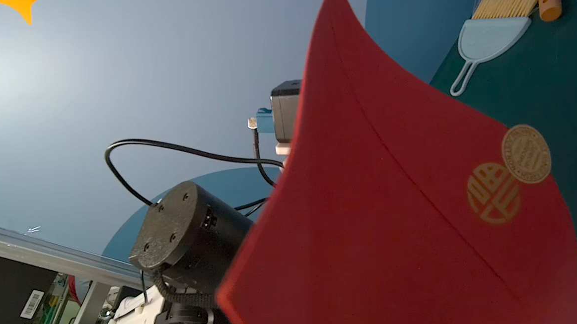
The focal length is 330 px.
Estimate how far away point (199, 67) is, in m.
0.56
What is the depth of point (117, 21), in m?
0.51
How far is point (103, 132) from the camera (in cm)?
57.2
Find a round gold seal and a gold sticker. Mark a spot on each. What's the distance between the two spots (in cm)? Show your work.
Round gold seal: pixel (526, 153), depth: about 14.6 cm
Gold sticker: pixel (493, 184), depth: about 13.5 cm
Offset across the image: about 2.4 cm
Depth offset = 14.6 - 13.5 = 1.1 cm
Total distance = sqrt(offset across the image^2 + depth offset^2) = sqrt(2.4^2 + 1.1^2) = 2.6 cm
